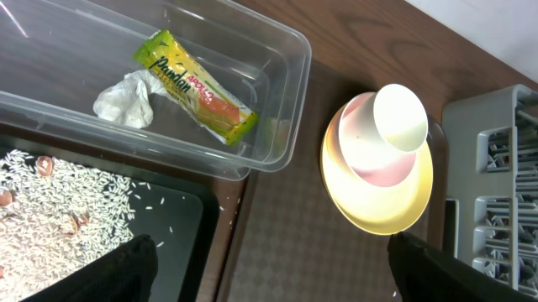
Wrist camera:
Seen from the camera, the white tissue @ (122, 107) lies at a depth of 24.7 centimetres.
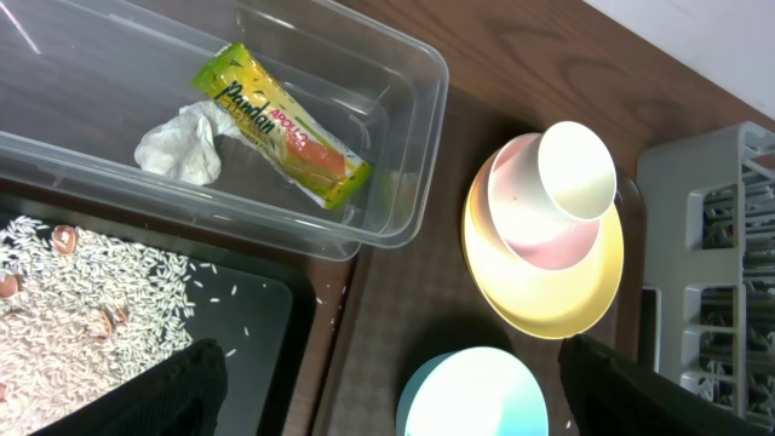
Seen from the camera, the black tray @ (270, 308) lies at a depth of 28.8 centimetres.
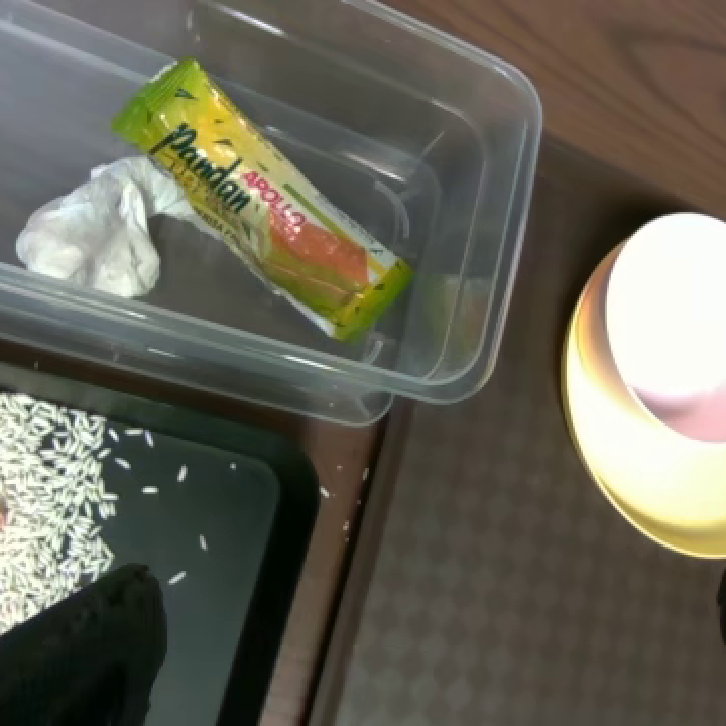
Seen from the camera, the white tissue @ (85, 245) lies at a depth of 24.6 centimetres.
